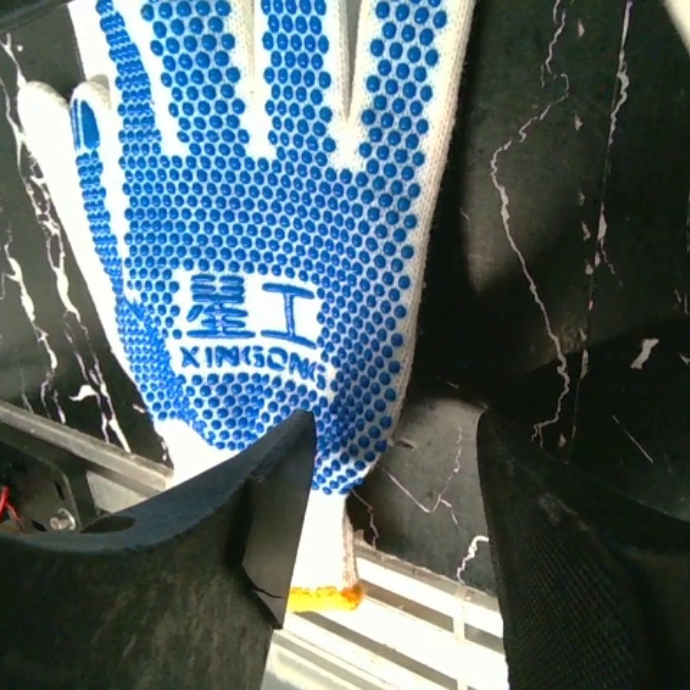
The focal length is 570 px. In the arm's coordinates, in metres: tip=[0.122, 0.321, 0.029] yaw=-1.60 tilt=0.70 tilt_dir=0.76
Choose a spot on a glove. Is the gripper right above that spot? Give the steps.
Glove: pixel (243, 197)
Going straight down, the gripper lands at: (396, 425)
Error right in the image ≈ -0.047 m
Error up in the image ≈ 0.056 m
Image right, in the arm's axes = (cos(yaw), sin(yaw)) = (cos(-1.60), sin(-1.60)) = (-0.029, -1.000)
Image up, in the arm's axes = (-sin(yaw), cos(yaw)) = (1.000, -0.029)
Move = error right × image right + error up × image up = -0.047 × (-0.029, -1.000) + 0.056 × (1.000, -0.029) = (0.057, 0.045) m
Goal = tip + move = (0.122, 0.321) + (0.057, 0.045) = (0.179, 0.366) m
Distance to move = √(0.057² + 0.045²) = 0.073 m
Lined up (within 0.02 m)? 0.073 ≥ 0.02, so no
